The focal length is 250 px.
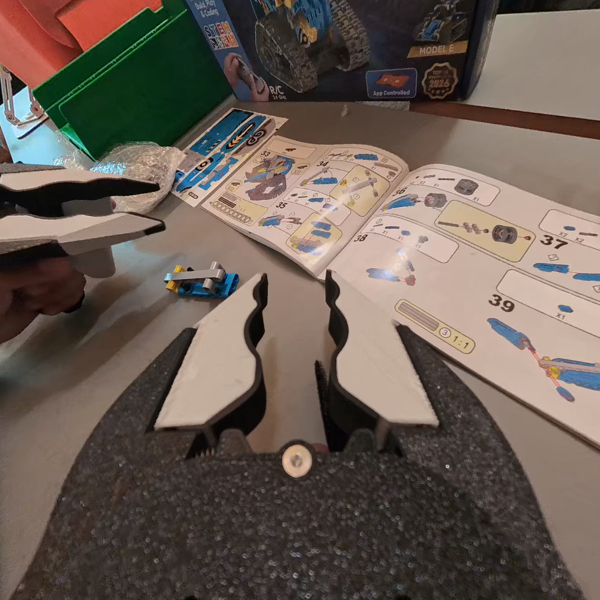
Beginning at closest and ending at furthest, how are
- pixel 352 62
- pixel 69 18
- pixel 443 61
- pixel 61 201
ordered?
pixel 61 201
pixel 443 61
pixel 352 62
pixel 69 18

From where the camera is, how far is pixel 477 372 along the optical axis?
0.447 ft

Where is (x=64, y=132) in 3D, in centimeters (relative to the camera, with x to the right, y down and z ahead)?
(-39.6, -28.0, 42.2)

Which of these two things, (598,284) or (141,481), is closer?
(141,481)

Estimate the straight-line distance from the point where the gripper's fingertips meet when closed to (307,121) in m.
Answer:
0.257

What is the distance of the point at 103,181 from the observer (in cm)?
19.9

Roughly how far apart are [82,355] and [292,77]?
0.388m

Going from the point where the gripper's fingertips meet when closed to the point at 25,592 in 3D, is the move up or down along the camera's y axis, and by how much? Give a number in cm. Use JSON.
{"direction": "down", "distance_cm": 6.1}

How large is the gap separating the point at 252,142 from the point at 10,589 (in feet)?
1.442

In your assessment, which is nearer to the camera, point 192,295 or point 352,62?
point 192,295

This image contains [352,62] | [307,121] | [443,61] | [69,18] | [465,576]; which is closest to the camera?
[465,576]

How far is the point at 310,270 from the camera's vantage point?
195 mm

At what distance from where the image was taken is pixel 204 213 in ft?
0.941

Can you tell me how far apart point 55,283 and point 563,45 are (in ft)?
1.666

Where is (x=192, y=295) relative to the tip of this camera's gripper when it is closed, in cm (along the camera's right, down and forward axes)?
(-9.8, 1.1, 8.0)

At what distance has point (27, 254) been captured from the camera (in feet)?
0.524

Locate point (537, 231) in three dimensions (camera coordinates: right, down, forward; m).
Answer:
(0.150, -0.044, 0.159)

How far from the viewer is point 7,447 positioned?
0.214 m

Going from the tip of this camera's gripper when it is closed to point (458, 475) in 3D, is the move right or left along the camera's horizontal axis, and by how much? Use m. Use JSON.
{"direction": "right", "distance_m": 0.034}

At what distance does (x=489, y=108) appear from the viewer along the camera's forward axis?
0.227 meters

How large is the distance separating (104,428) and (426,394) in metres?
0.083

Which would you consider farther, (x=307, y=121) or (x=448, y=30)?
(x=307, y=121)

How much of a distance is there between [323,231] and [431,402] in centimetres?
16.1

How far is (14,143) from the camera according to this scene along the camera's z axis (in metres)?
0.708

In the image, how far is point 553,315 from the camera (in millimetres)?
138

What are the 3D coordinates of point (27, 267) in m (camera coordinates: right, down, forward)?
(-0.195, -0.024, 0.180)

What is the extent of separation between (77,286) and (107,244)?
9.6 centimetres
